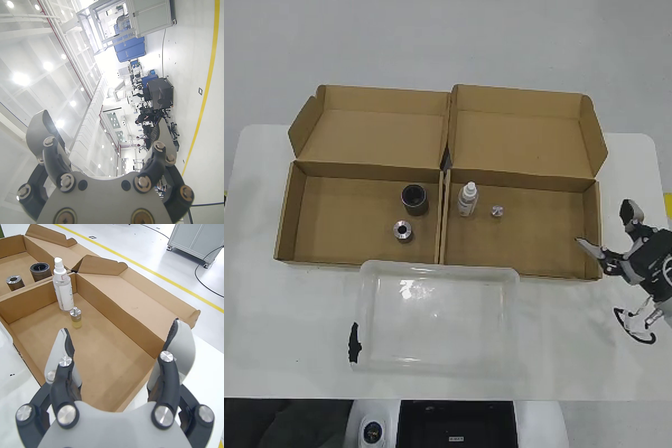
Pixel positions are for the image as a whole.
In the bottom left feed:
camera range to the spray bottle at [64, 288] ... 12.0 in.
the dark sleeve at [39, 271] depth (from camera) ... 13.4 in.
camera range to the small capped jar at [76, 318] ... 12.2 in.
the spray bottle at [64, 288] width ... 1.6 in.
